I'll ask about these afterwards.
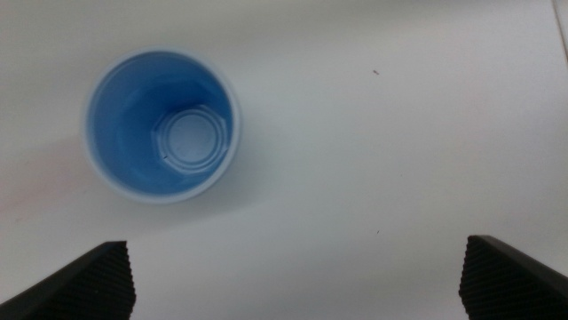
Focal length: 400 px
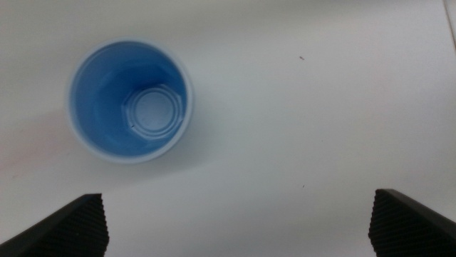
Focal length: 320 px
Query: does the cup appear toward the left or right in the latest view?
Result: left
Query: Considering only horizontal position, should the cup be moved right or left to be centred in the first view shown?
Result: right
